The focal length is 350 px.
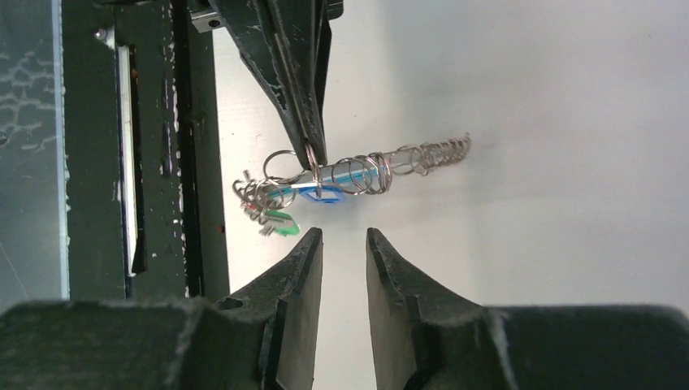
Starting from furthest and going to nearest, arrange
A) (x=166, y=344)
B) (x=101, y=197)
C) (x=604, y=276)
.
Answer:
1. (x=101, y=197)
2. (x=604, y=276)
3. (x=166, y=344)

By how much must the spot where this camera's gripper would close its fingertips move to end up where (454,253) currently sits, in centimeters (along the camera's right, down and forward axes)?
(9.8, 3.5, 16.6)

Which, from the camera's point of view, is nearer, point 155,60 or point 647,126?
point 647,126

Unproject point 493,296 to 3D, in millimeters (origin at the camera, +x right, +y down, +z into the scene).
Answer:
(130, 90, 311)

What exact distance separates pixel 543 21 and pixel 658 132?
0.144m

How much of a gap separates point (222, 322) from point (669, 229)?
397mm

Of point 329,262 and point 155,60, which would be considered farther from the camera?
point 155,60

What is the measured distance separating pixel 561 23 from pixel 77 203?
500mm

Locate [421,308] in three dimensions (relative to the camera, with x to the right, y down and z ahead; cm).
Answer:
(1.5, 2.3, 7.0)

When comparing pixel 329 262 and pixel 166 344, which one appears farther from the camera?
pixel 329 262

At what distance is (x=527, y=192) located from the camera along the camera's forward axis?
1.033 ft

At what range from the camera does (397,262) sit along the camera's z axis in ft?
0.340

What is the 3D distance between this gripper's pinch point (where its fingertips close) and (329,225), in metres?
0.178

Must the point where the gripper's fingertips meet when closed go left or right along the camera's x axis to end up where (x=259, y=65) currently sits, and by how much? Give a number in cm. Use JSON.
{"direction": "left", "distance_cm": 3.5}

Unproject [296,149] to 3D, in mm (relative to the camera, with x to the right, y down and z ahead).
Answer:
(-25, -22, 168)

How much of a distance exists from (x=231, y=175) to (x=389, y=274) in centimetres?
27.7

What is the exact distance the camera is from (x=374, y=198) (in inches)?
12.80

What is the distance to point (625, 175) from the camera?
309 mm

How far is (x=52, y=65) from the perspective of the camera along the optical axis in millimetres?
358

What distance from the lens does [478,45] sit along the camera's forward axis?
12.93 inches

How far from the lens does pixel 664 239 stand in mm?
303

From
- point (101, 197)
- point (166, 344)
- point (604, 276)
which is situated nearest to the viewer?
point (166, 344)

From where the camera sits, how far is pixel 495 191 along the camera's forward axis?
0.317 meters

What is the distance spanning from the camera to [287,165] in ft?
1.099

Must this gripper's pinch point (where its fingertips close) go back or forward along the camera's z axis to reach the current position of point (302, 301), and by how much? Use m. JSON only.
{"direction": "back", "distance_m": 0.071}

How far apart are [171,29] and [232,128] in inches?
4.88

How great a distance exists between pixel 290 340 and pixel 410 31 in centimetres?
33.6
